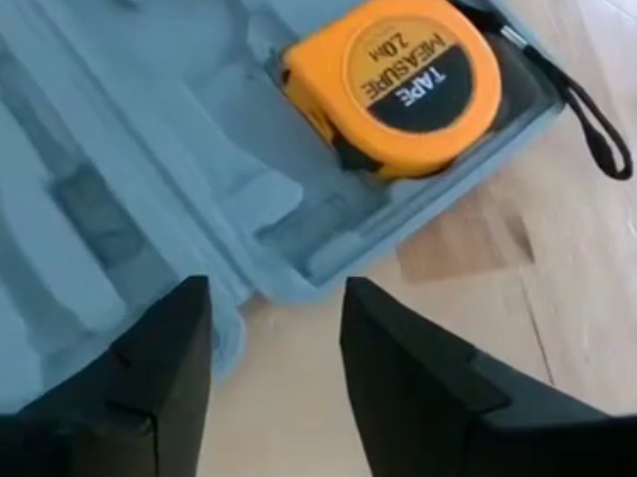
What's the depth of pixel (x=484, y=36) in this frame?
A. 733 mm B. 188 mm C. 372 mm
B
What is the distance between the camera and pixel (x=598, y=377)?
A. 1699 mm B. 826 mm C. 196 mm D. 402 mm
C
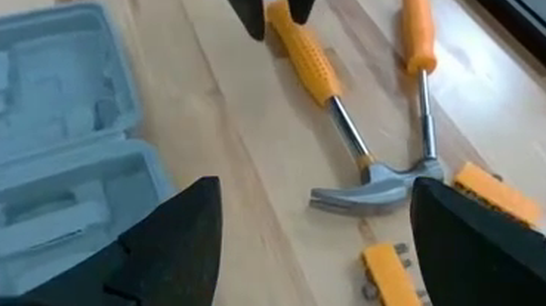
What's the depth of pixel (x=290, y=166) in this frame?
A. 292 mm B. 76 mm C. 149 mm
A
What is the distance between the camera and pixel (x=376, y=293)?
A. 245 mm B. 434 mm C. 767 mm
A
